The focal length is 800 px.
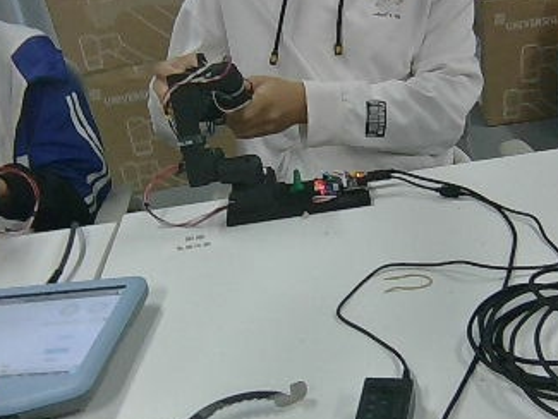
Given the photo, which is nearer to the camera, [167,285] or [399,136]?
[167,285]

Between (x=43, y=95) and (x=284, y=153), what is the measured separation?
0.440 metres

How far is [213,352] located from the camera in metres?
0.836

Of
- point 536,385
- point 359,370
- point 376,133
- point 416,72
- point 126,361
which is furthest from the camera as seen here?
point 416,72

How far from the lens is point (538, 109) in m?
2.966

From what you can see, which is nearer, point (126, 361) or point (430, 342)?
point (430, 342)

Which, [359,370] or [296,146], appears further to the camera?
[296,146]

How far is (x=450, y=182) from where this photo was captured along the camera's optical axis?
3.550ft

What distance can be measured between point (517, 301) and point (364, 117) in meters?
0.535

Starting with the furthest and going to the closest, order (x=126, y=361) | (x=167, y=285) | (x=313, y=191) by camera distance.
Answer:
(x=313, y=191) → (x=167, y=285) → (x=126, y=361)

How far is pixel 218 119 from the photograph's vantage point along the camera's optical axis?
113.6cm

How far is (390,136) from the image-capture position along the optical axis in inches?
50.94

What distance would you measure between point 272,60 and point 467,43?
0.341 meters

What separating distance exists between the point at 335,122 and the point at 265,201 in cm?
24.4

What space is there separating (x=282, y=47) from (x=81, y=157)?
1.310 feet

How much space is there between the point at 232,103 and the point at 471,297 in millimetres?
465

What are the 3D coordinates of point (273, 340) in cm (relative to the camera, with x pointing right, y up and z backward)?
(-0.5, -13.9, -83.6)

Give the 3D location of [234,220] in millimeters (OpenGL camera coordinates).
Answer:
(-60, -15, -1083)

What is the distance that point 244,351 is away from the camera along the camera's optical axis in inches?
32.66

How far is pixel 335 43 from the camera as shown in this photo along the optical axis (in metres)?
1.366

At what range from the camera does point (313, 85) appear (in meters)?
1.264

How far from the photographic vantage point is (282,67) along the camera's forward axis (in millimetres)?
1397

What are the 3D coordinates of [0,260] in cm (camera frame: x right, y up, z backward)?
(-38.0, -7.0, -110.9)
